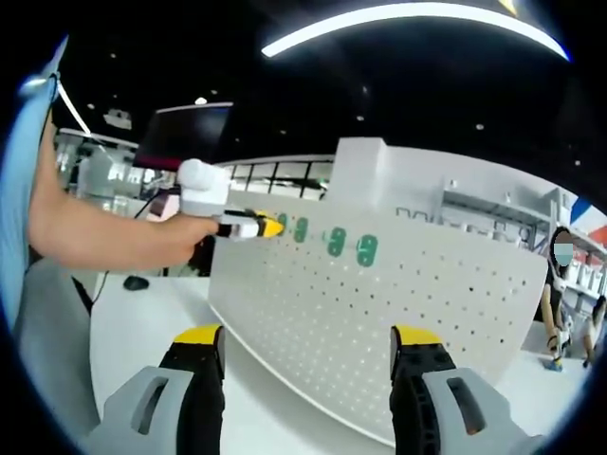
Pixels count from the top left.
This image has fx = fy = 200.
Prompt: which is nearer, pixel (x=264, y=171) or pixel (x=414, y=305)
Response: The nearer one is pixel (x=414, y=305).

Prompt: Pixel (x=282, y=367) closer than 70 centimeters to the lens? Yes or no?
Response: yes

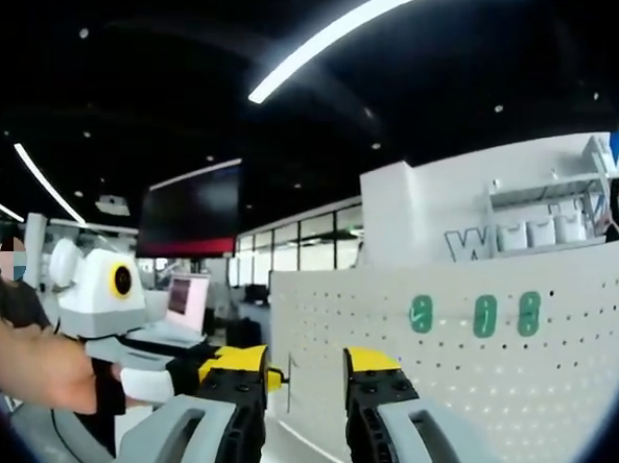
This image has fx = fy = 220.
Prompt: which is nearer, pixel (x=232, y=340) or pixel (x=148, y=372)
Response: The nearer one is pixel (x=148, y=372).

Prompt: Pixel (x=244, y=302) closer than 600 centimeters to the lens? Yes or no?
Response: yes

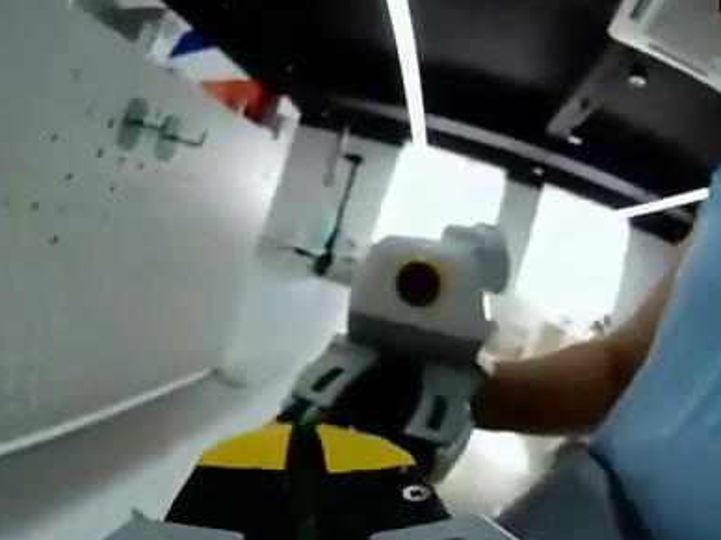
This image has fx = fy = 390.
Prompt: which is nearer, pixel (x=183, y=54) or pixel (x=589, y=25)
Response: The nearer one is pixel (x=589, y=25).

Prompt: Pixel (x=177, y=466) closer than 20 centimeters to the lens? Yes or no?
Response: no

